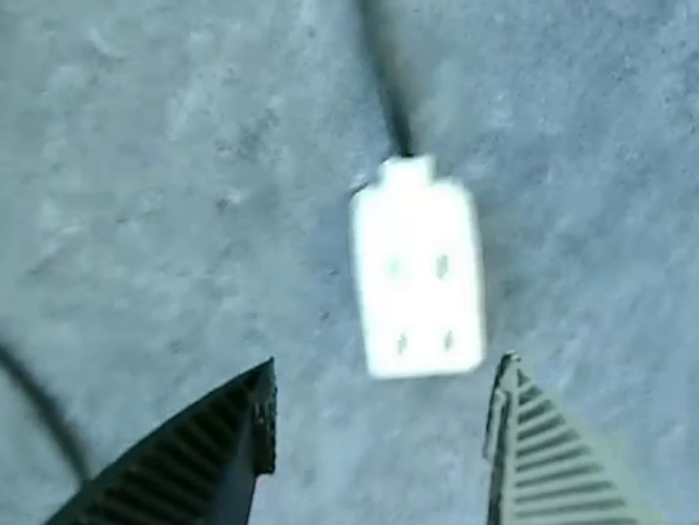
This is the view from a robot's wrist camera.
- Could you estimate how far the socket block seen at [419, 290] is from the camera?
a) 0.107 m
b) 0.037 m
c) 0.063 m
d) 0.180 m
- d)
- What's the camera depth reading for the point at [293, 222]?
a) 1.142 m
b) 0.343 m
c) 0.188 m
d) 0.626 m
- c)
- What is the distance between the camera and the point at [563, 296]?
a) 0.196 m
b) 0.292 m
- a)
- Please report the distance between the lens and the point at [678, 132].
a) 0.070 m
b) 0.112 m
c) 0.179 m
d) 0.286 m
- c)
- What's the length of the vector from the point at [371, 350] to the socket block seen at [419, 290]?
a) 0.012 m
b) 0.023 m
c) 0.003 m
d) 0.007 m
- b)
- the depth at the point at [645, 24]?
a) 0.169 m
b) 0.077 m
- a)
